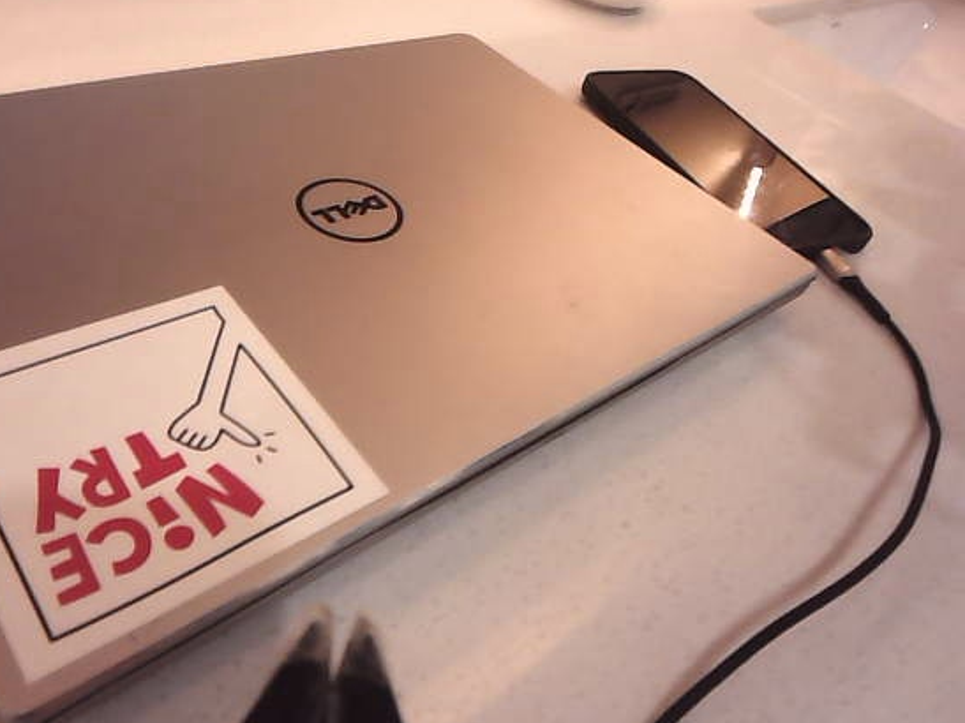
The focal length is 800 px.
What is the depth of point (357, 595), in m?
0.209
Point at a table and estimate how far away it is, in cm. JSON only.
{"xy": [576, 575], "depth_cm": 22.7}
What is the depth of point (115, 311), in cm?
23.6
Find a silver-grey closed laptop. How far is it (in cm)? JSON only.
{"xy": [277, 309], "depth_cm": 25.1}
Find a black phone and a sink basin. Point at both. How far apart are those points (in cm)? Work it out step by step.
Black phone: pixel (727, 159), depth ≈ 41.7 cm
Sink basin: pixel (895, 22), depth ≈ 74.7 cm
Offset across the image ≈ 34.7 cm
Depth offset = 74.7 - 41.7 = 33.0 cm
Distance = √(offset across the image² + depth offset²) = √(34.7² + 33.0²) = 47.9 cm
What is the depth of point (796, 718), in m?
0.209
